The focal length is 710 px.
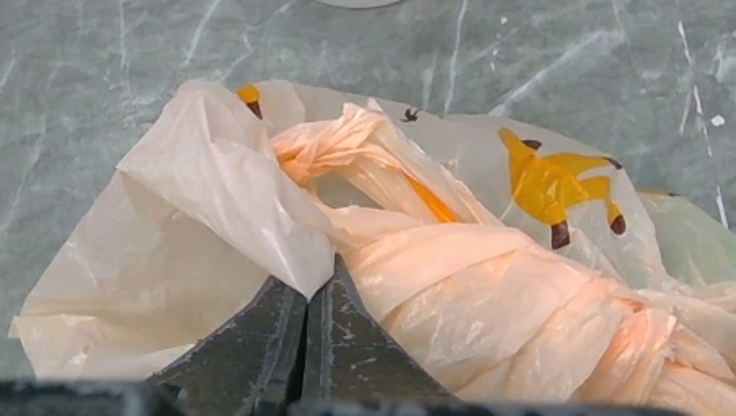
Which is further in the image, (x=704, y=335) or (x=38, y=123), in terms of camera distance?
(x=38, y=123)

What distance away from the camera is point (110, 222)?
0.533 feet

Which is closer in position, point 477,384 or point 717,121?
point 477,384

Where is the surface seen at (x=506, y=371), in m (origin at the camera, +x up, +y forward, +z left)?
(-0.033, 0.146, -0.028)

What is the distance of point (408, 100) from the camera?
37.8 cm

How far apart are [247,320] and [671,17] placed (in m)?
0.37

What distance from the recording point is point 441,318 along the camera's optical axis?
146 millimetres

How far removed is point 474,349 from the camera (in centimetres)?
14.5

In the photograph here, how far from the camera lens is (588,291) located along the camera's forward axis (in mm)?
157

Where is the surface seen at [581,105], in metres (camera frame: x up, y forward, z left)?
(0.056, 0.382, -0.115)

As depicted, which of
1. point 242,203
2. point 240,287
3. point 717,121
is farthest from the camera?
point 717,121

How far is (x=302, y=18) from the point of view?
38.8 cm

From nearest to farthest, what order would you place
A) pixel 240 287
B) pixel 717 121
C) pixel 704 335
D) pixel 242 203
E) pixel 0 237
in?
pixel 242 203 < pixel 240 287 < pixel 704 335 < pixel 0 237 < pixel 717 121

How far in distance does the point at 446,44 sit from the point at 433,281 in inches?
10.31

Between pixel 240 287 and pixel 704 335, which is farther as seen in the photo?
pixel 704 335

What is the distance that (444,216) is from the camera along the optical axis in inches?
6.95

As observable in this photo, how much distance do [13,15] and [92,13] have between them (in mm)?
44

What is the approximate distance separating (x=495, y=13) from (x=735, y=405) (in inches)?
10.78

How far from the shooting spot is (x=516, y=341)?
0.483 ft

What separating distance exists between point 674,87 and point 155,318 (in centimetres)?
32.6

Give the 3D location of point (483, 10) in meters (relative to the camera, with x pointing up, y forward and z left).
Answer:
(0.111, 0.394, -0.065)

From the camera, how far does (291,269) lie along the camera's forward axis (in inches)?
4.97

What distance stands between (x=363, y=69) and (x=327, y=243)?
257mm
